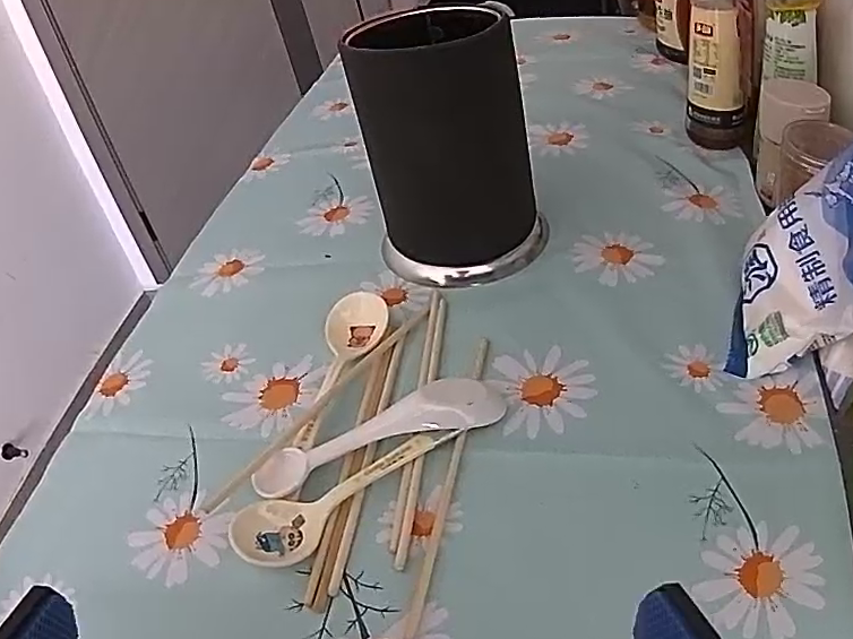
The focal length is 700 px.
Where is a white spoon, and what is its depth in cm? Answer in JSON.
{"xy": [449, 400], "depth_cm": 35.3}
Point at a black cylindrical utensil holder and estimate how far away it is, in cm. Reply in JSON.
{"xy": [437, 88], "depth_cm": 36.2}
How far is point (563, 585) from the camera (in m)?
0.292
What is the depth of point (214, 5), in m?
1.398
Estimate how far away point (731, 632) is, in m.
0.252
